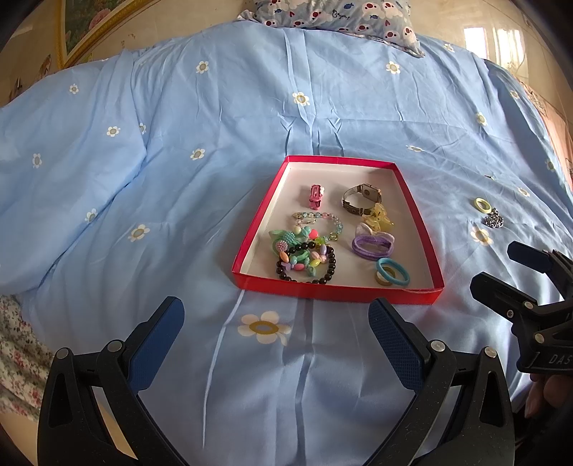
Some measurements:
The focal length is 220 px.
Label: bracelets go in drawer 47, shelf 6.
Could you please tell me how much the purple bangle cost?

I'm sorry, but I can't tell the price of the purple bangle from the photo.

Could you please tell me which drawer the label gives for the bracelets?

The label says the bracelets go in drawer 47.

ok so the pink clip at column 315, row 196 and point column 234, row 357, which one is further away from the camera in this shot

The pink clip at column 315, row 196

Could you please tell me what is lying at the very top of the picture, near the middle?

A pillow with a floral pattern

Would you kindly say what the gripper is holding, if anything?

The gripper is not holding anything.

